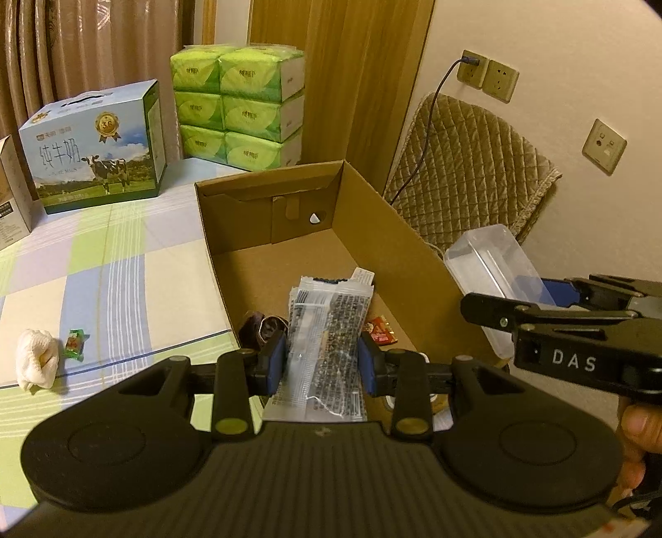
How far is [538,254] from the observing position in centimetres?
63.0

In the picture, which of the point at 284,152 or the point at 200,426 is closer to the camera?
the point at 200,426

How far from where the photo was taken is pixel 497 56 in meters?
0.536

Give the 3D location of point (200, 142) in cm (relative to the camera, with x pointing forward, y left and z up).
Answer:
(60.2, 26.8, 26.4)

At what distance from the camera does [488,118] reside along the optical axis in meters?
0.596

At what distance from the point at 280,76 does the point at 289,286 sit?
34.0 cm

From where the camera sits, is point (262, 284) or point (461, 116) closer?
point (262, 284)

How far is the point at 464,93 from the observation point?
66.8cm

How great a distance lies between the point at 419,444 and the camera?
0.179 feet

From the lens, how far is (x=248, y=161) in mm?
596

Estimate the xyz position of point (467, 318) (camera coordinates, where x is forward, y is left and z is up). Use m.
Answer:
(0.171, -0.088, -0.033)

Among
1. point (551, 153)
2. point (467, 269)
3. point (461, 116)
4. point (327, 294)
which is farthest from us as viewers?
point (461, 116)

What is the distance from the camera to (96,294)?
14.43 inches

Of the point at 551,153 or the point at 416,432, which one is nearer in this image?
the point at 416,432

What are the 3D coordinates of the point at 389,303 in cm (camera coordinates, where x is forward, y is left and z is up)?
(42.0, -9.2, -5.4)

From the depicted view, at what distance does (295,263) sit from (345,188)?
0.134 meters

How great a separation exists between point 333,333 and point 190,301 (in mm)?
306

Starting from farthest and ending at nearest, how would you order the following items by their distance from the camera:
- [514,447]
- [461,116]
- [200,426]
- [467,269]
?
1. [461,116]
2. [200,426]
3. [467,269]
4. [514,447]

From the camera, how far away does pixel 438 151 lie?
74.1cm

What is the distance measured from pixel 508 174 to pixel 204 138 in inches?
26.48

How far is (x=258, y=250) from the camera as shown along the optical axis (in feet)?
1.533

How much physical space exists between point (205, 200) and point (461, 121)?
2.084 feet

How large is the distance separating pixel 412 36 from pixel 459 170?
1.341 feet
